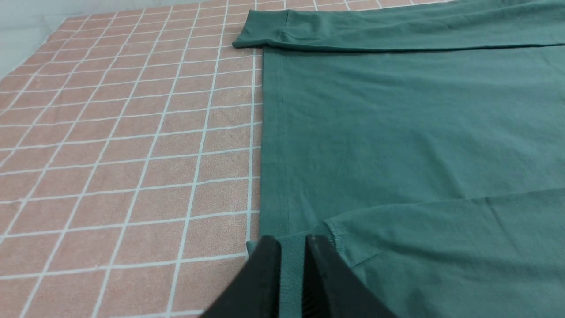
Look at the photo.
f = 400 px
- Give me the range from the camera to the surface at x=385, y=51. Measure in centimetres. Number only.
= 48.6
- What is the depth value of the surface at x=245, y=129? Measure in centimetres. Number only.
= 39.4
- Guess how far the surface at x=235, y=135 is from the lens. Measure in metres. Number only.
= 0.387
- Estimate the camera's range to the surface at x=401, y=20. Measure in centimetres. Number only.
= 56.2
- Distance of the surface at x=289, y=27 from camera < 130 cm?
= Yes
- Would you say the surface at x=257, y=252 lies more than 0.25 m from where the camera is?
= No
